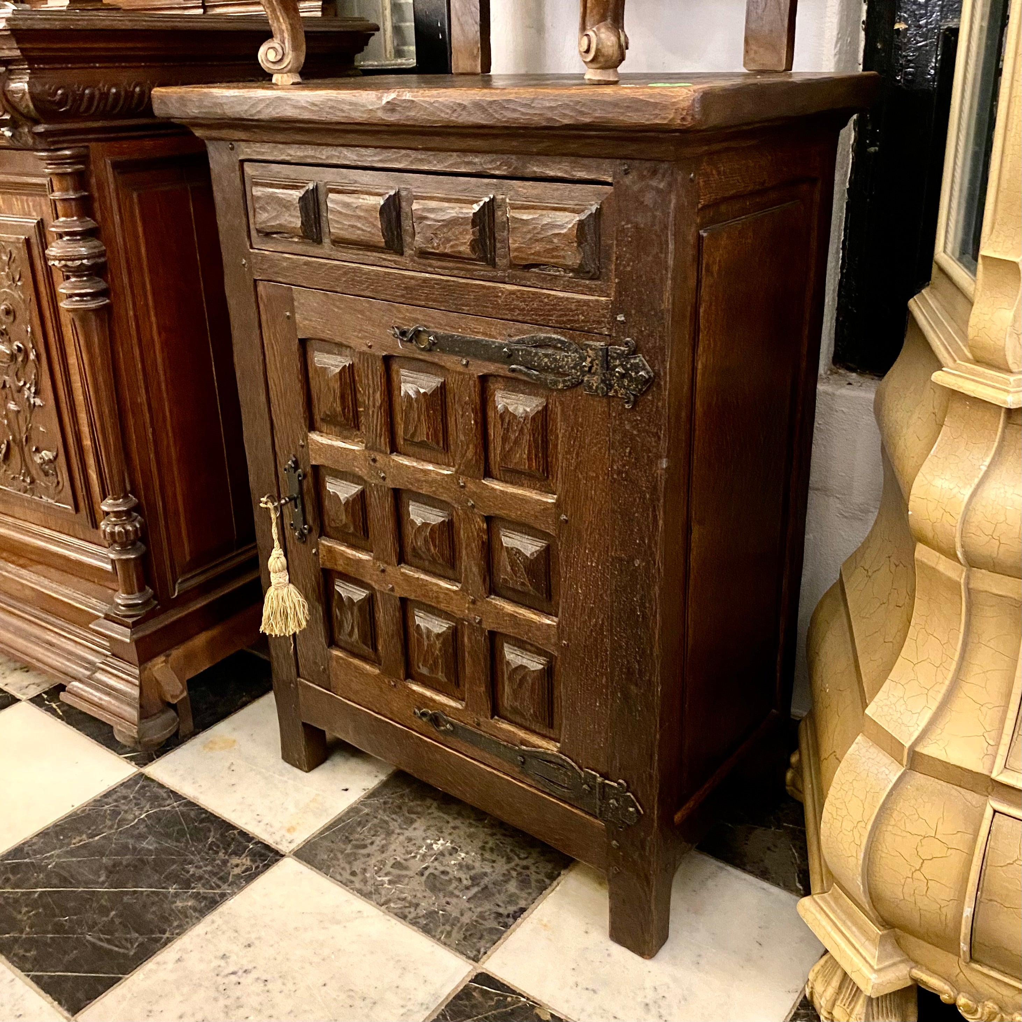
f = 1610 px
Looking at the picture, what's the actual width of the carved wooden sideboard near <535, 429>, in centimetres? I'd estimate 57.2 centimetres.
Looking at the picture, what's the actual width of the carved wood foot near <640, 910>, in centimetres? I'd estimate 6.2 centimetres.
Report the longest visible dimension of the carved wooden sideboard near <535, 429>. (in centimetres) That's around 87.9 centimetres.
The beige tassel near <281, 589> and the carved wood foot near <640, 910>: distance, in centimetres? 54.1 centimetres or so.
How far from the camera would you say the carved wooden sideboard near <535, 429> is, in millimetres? Estimated at 1574 millimetres.
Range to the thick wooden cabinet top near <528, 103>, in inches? About 55.8 inches from the camera.
